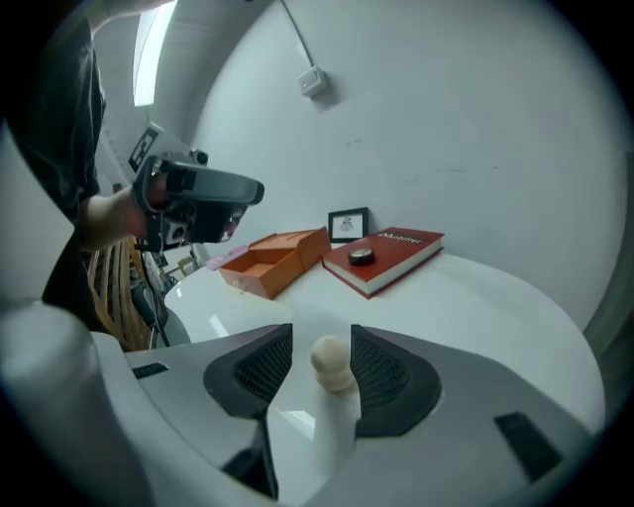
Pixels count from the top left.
**Question:** Which one is less deep in the scene, the spot at x=296, y=218 or the spot at x=423, y=209? Tell me briefly.
**Answer:** The spot at x=423, y=209.

**Question:** Where along the depth axis is the spot at x=264, y=162, counting from the camera? Tell me briefly.
**Answer:** 0.667m from the camera.

**Question:** Give an estimate of the distance between the spot at x=415, y=148 and the spot at x=440, y=321. Answer in a sentence.
**Answer:** It's about 0.405m.

**Question:** What's the distance to the spot at x=415, y=148 from the camera position? Answer in a sentence.
**Answer:** The depth is 0.302m.

**Question:** From this vantage point, how far off is the spot at x=440, y=321? Tell me briefly.
**Answer:** Somewhere near 0.149m.

**Question:** So how far away from us is the spot at x=331, y=296 in this picture? Tell me briefly.
**Answer:** Depth: 0.262m.

**Question:** Can you tell how far the spot at x=358, y=211 is from the camera? Answer in a sentence.
**Answer:** It's about 0.471m away.

**Question:** Find the distance between the spot at x=264, y=162 and the spot at x=423, y=209. Answer in a sentence.
**Answer:** That's roughly 0.721m.

